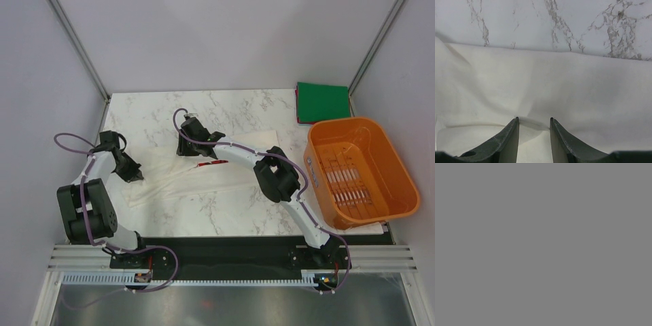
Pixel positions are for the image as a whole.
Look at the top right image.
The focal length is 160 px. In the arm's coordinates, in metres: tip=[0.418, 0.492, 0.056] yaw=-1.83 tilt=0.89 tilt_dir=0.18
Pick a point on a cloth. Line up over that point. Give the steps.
Cloth: at (570, 79)
Where the gripper would land: (545, 118)
Error right in the image ≈ 0.027 m
Error up in the image ≈ 0.039 m
Image right, in the arm's axes = (cos(yaw), sin(yaw)) = (cos(-1.83), sin(-1.83)) = (-0.256, -0.967)
Image up, in the arm's axes = (-sin(yaw), cos(yaw)) = (0.967, -0.256)
Move = error right · image right + error up · image up = 0.027 · (-0.256, -0.967) + 0.039 · (0.967, -0.256) = (0.031, -0.036) m
Target = tip + move = (0.418, 0.492) + (0.031, -0.036) = (0.449, 0.456) m
Distance to move = √(0.031² + (-0.036)²) = 0.048 m
Lined up to begin with (within 0.02 m)? 0.048 ≥ 0.02, so no
